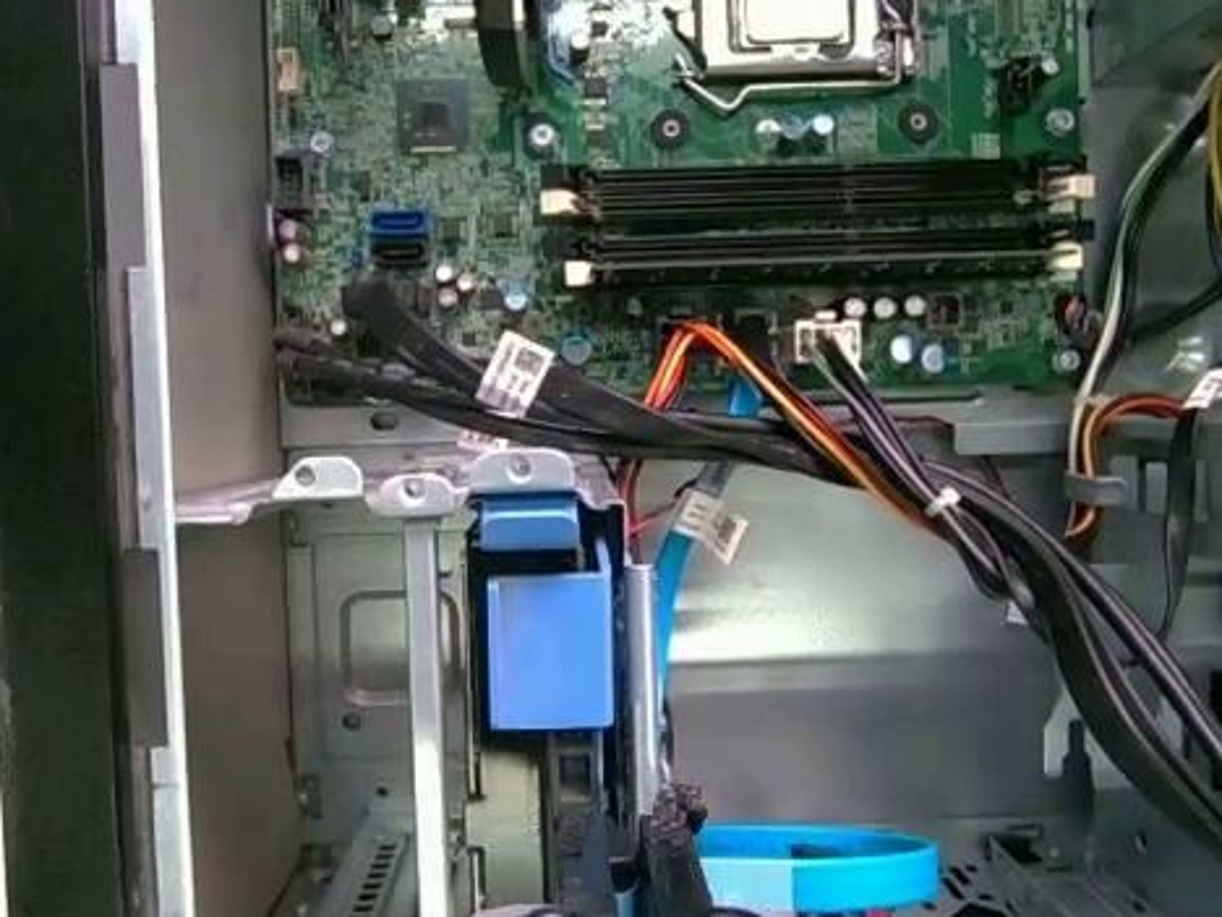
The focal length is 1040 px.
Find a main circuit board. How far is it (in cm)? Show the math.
Position in the image: (419, 171)
Endpoints: (275, 100), (1077, 100)
Size in the image = 1077 − 275 = 802 px
Actual size ≈ 24.4 cm
Distance = focal length × actual size / size in the image = 1040 × 24.4 / 802 = 31.6 cm
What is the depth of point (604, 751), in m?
0.18
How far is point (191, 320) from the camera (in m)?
0.23
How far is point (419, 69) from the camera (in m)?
0.31
